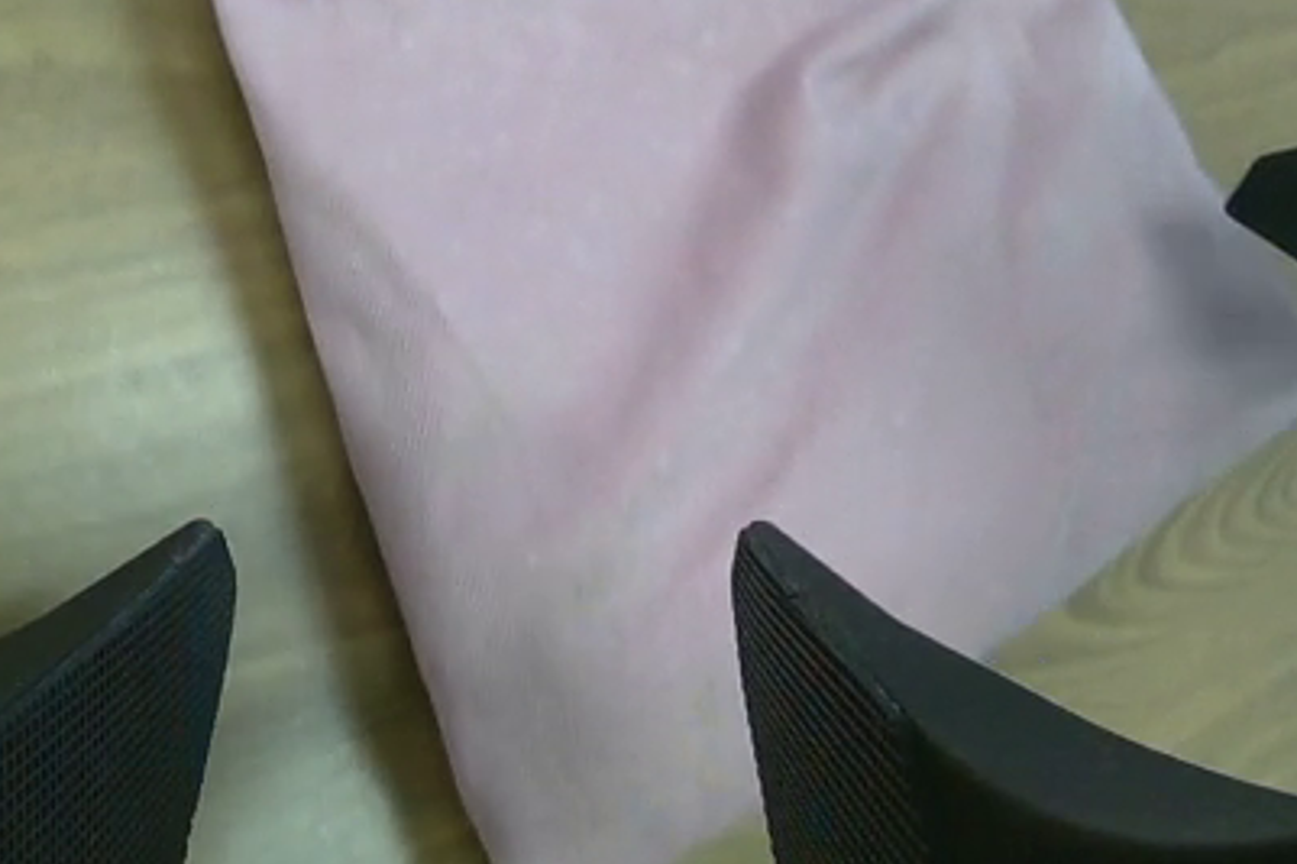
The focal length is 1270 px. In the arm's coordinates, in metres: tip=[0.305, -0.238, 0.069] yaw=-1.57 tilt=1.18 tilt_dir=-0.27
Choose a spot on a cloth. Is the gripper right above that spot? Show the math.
Cloth: at (732, 169)
Where the gripper would land: (297, 583)
Gap right in the image ≈ 0.074 m
Gap up in the image ≈ 0.077 m
Image right, in the arm's axes = (cos(yaw), sin(yaw)) = (cos(-1.57), sin(-1.57)) = (0.001, -1.000)
Image up, in the arm's axes = (-sin(yaw), cos(yaw)) = (1.000, 0.001)
Move = gap right × image right + gap up × image up = 0.074 × (0.001, -1.000) + 0.077 × (1.000, 0.001) = (0.077, -0.074) m
New position = tip + move = (0.305, -0.238) + (0.077, -0.074) = (0.382, -0.312) m
Distance to move = √(0.077² + (-0.074)²) = 0.107 m
Lined up (within 0.02 m)? 0.107 ≥ 0.02, so no
